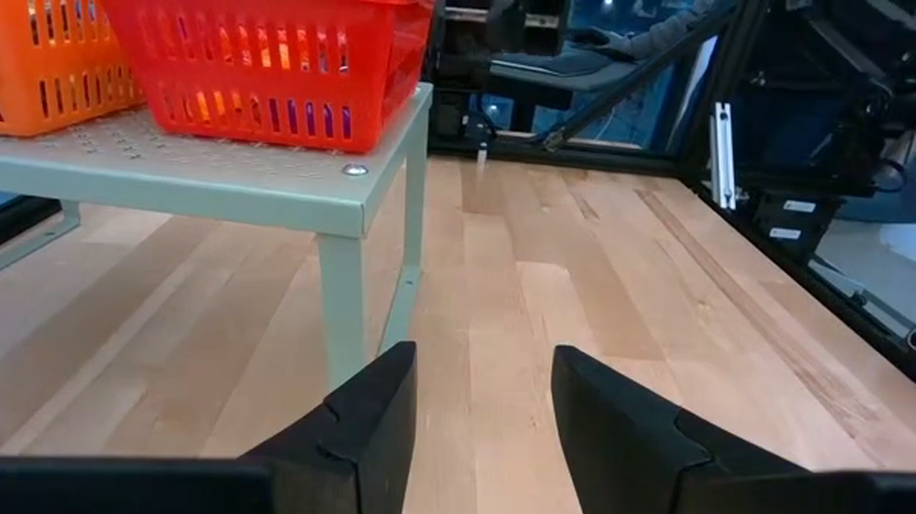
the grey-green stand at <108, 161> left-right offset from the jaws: 13 cm left.
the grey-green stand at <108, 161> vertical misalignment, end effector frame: 4 cm up.
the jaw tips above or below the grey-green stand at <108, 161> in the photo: Below.
